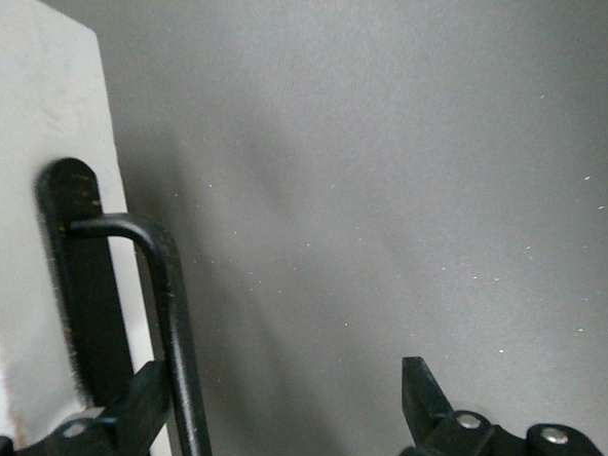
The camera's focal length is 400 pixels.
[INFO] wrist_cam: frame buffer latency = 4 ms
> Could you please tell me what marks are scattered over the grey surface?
Small white specks
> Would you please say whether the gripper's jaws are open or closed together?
Open
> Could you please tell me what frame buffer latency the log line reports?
The log line reports a frame buffer latency of 4 ms.
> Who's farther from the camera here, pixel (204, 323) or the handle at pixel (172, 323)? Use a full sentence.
Of pixel (204, 323) and the handle at pixel (172, 323), the camera is farther from pixel (204, 323).
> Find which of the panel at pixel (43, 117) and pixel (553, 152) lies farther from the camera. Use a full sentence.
Of the two, the panel at pixel (43, 117) and pixel (553, 152), the farther is pixel (553, 152).
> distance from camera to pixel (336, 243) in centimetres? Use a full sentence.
The picture puts pixel (336, 243) at a depth of 28.8 cm.
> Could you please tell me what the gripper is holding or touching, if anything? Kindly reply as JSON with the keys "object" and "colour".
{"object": "handle", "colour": "black"}
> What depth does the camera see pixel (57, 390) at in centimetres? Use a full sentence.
The distance from the camera to pixel (57, 390) is 13.5 cm.
